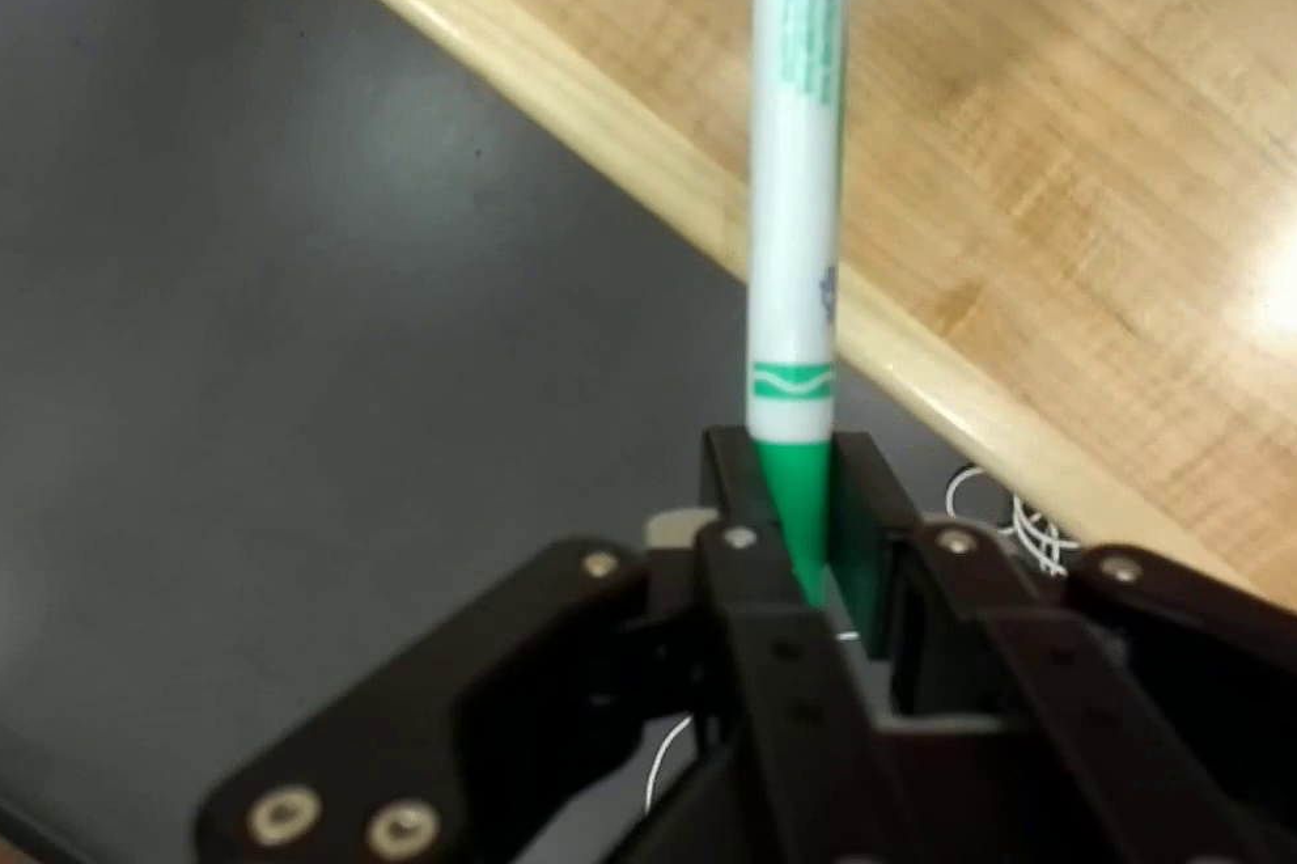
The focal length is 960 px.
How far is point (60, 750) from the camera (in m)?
1.828
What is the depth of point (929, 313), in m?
0.253
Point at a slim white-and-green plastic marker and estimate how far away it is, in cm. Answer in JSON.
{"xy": [792, 198], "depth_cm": 14.4}
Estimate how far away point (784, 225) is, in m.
0.145
